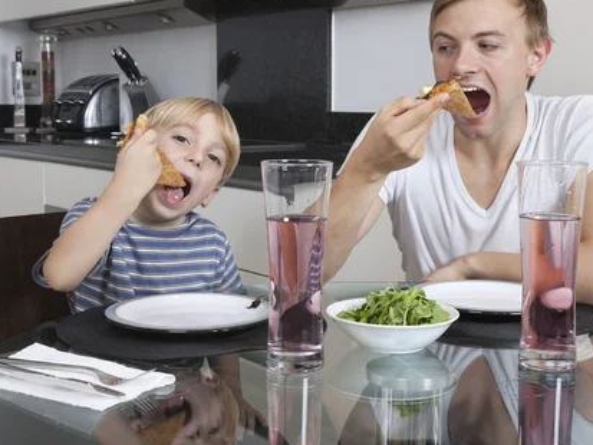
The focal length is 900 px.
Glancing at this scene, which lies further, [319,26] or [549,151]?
[319,26]

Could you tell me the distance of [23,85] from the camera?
437 centimetres

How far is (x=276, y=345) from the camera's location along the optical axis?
3.11ft

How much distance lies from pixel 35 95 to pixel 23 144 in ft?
4.00

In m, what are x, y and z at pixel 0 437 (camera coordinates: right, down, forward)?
(-0.26, 0.19, 0.80)

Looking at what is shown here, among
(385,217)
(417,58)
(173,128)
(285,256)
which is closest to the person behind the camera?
(285,256)

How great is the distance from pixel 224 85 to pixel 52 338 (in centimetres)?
234

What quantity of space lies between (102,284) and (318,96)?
1.44m

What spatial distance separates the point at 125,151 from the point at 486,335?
625 millimetres

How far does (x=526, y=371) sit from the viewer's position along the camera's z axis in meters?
0.95

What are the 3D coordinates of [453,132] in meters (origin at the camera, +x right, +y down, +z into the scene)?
(0.30, -0.17, 1.75)

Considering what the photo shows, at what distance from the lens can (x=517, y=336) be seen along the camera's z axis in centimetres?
109

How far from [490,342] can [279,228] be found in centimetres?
32

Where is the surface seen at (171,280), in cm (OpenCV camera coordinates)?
(-23, 11, 168)

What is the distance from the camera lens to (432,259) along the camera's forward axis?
1.73 m

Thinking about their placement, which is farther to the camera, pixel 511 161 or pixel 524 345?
pixel 511 161

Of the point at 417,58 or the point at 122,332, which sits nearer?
the point at 122,332

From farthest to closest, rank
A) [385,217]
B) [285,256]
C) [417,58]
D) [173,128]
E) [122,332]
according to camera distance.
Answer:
[417,58], [385,217], [173,128], [122,332], [285,256]

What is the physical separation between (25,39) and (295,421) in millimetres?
3966

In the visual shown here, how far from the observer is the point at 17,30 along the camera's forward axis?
4384mm

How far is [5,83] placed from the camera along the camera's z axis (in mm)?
4408

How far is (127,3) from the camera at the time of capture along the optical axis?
10.8 ft

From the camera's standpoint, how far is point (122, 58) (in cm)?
351
